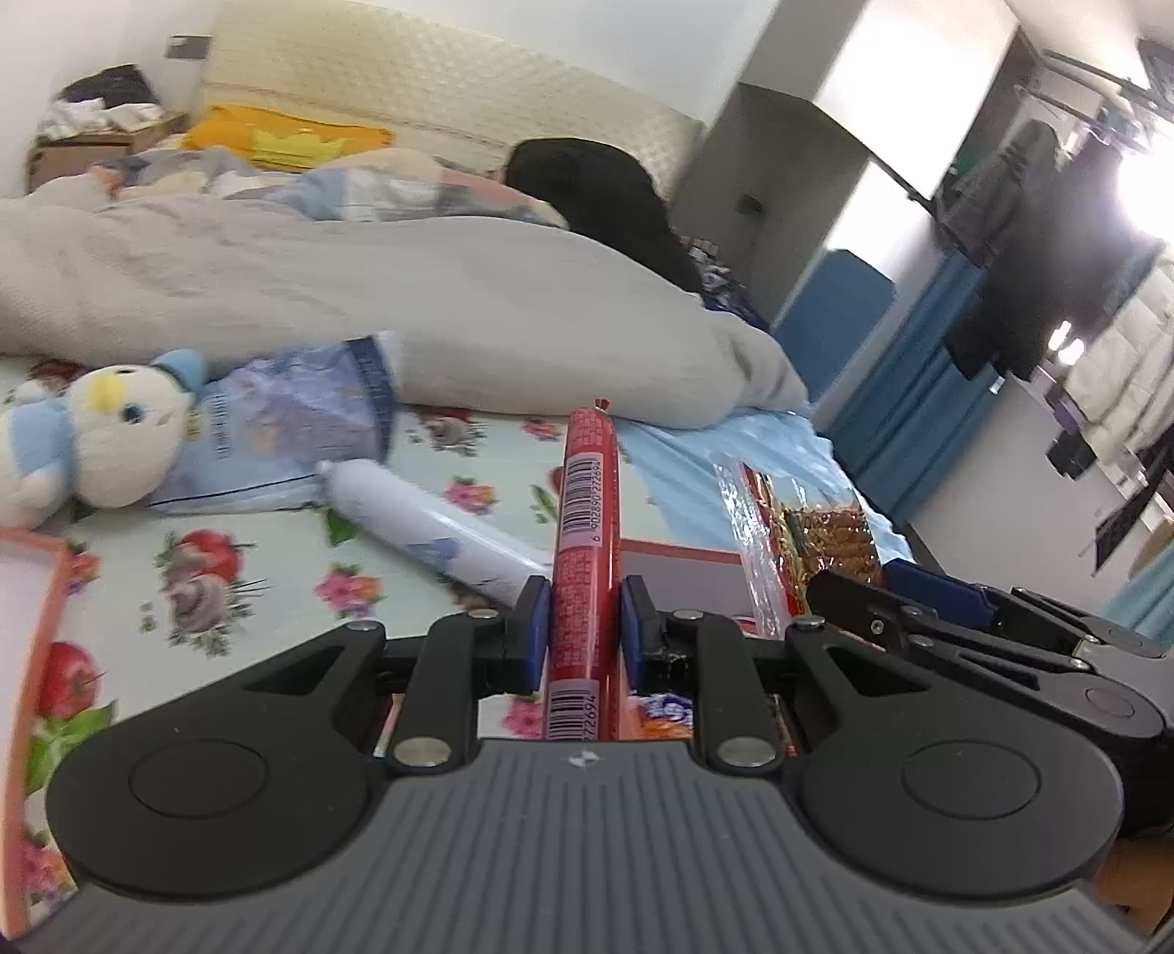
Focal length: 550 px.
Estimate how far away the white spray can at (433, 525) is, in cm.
48.5
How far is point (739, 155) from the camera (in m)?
1.894
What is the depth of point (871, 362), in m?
2.308
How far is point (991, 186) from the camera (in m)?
1.112
